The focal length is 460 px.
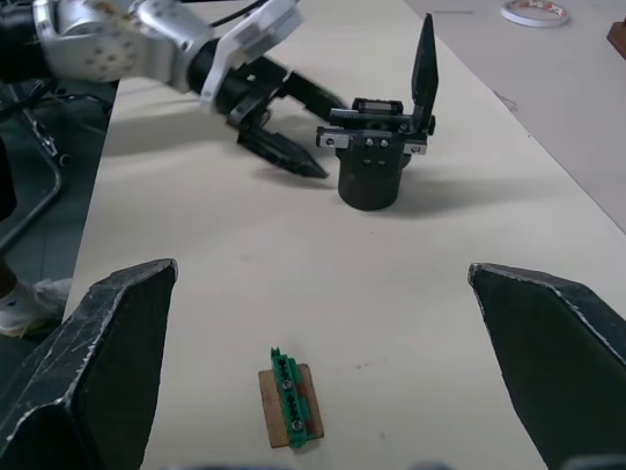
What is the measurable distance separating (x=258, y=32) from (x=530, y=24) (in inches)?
17.95

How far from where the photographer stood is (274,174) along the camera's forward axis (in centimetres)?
36.4

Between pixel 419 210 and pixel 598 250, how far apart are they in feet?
0.400

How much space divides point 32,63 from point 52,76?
1.7 cm

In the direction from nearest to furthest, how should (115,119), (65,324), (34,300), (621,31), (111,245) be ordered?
(65,324) → (111,245) → (115,119) → (621,31) → (34,300)

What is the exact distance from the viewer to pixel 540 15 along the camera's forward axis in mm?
618

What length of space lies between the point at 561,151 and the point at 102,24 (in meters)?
0.385

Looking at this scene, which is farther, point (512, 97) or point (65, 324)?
point (512, 97)

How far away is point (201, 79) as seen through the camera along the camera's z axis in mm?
345

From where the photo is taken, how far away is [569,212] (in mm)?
342

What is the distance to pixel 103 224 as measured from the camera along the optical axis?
0.320m

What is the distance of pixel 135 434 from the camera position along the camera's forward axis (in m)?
0.073

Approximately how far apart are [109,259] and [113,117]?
0.185 meters

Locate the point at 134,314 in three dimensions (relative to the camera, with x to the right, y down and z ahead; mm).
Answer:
(-30, 14, 77)

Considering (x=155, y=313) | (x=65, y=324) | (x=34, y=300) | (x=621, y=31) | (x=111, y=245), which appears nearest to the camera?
(x=65, y=324)

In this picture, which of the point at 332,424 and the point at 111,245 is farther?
the point at 111,245

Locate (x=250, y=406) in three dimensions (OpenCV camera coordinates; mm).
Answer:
(-31, 86, 228)

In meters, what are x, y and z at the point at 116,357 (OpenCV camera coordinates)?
(-0.030, 0.018, 0.068)

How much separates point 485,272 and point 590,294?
0.086ft

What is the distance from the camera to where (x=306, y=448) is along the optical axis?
0.702 ft

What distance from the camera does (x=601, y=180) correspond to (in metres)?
0.371

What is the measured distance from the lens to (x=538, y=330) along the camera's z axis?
0.263 feet

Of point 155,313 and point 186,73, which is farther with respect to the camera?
point 186,73
